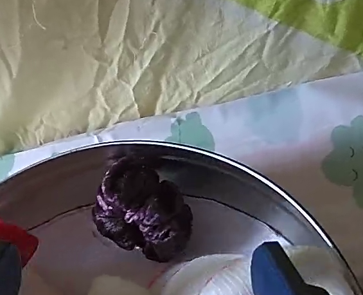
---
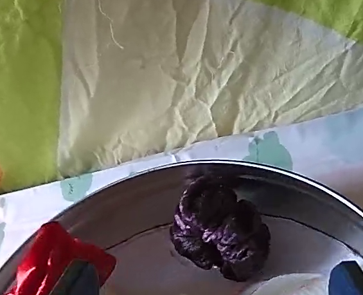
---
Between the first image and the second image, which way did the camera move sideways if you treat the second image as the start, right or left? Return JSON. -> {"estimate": "right"}
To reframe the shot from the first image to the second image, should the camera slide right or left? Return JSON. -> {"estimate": "left"}
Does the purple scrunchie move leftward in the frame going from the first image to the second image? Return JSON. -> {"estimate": "no"}
